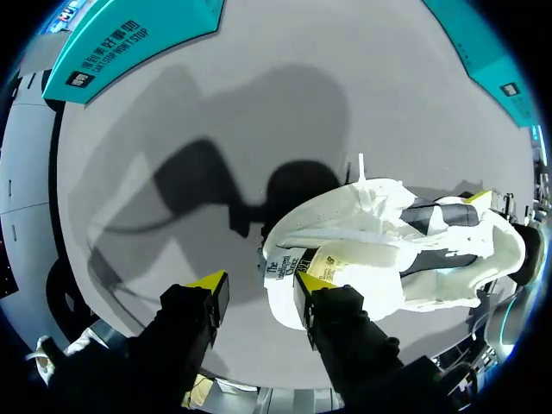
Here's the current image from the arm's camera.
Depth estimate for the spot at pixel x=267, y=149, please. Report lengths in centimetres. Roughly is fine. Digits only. 17
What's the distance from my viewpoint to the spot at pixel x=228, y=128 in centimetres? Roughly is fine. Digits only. 17
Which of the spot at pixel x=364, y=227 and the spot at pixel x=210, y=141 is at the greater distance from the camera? spot at pixel x=210, y=141
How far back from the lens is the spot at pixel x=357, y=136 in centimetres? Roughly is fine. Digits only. 15
